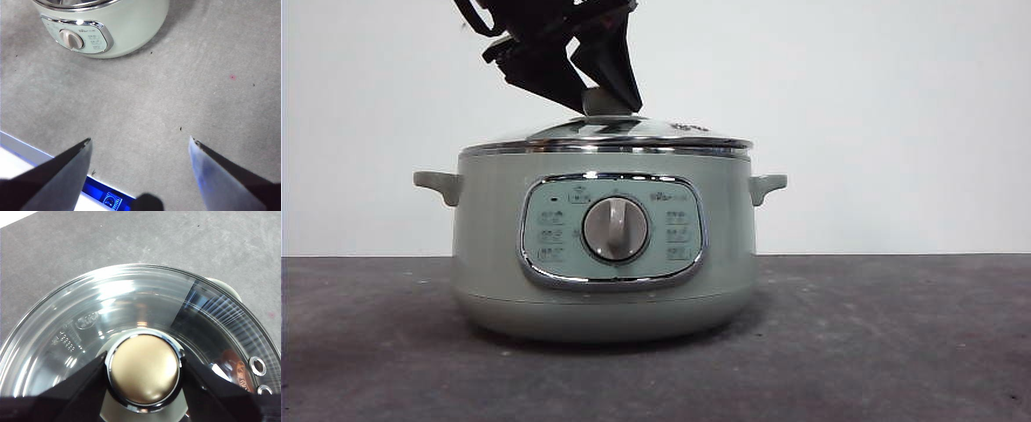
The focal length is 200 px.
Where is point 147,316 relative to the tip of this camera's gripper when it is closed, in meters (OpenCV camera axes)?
(0.004, -0.027, 0.080)

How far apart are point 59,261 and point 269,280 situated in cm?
42.5

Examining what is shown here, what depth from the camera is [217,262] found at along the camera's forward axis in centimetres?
42.1

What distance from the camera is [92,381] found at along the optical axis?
10.2 centimetres

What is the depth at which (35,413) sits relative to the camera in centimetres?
5.9

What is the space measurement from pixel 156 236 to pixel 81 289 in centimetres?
31.4

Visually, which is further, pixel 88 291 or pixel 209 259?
pixel 209 259

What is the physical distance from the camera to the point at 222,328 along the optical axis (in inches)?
7.61

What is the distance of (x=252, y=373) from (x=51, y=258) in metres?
0.40

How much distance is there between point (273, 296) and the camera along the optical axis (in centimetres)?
38.4

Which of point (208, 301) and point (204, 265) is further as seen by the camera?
point (204, 265)

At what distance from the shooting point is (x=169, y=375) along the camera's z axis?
0.11m

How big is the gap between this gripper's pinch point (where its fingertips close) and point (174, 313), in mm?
88

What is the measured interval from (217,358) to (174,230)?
36.2 centimetres

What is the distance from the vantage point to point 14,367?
0.16m

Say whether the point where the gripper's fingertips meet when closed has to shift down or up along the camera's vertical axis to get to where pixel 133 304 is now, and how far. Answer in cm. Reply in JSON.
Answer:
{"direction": "up", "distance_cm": 3.9}

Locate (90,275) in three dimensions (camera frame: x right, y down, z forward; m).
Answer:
(-0.052, -0.041, 0.195)

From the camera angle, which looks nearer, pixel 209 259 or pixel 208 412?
pixel 208 412

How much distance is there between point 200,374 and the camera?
9.7cm

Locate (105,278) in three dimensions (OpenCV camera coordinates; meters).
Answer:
(-0.038, -0.038, 0.200)

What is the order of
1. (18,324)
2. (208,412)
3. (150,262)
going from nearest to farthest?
(208,412), (18,324), (150,262)

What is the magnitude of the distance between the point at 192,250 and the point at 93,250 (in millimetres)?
212

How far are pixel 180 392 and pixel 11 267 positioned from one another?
416 millimetres

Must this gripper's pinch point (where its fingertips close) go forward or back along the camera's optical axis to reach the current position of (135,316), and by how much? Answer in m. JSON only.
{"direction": "forward", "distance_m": 0.080}

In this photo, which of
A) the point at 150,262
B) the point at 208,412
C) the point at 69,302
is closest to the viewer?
the point at 208,412

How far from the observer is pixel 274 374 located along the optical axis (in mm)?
172

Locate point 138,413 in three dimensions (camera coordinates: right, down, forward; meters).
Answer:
(-0.003, 0.050, 0.105)
